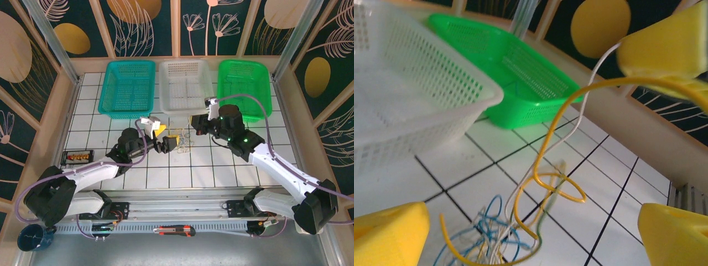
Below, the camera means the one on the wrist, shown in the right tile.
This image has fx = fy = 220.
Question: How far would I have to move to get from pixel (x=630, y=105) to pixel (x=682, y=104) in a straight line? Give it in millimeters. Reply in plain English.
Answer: It's about 131 mm.

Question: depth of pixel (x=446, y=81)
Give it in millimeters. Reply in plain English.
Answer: About 388 mm.

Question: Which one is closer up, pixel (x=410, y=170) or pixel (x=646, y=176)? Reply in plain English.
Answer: The nearer one is pixel (x=410, y=170).

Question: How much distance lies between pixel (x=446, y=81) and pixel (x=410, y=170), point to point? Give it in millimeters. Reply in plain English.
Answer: approx 171 mm

